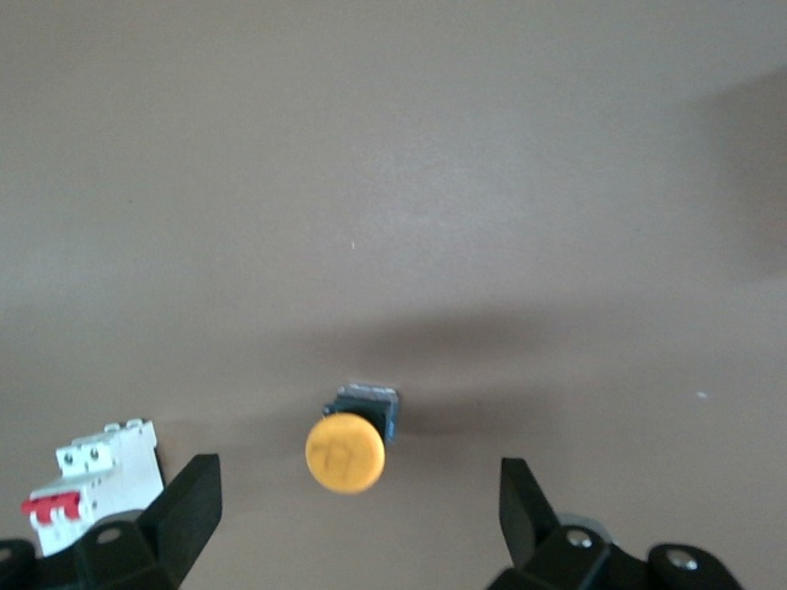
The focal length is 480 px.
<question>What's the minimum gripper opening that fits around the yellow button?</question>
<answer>1.5 in.</answer>
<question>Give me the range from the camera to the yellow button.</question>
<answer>9.1 in.</answer>
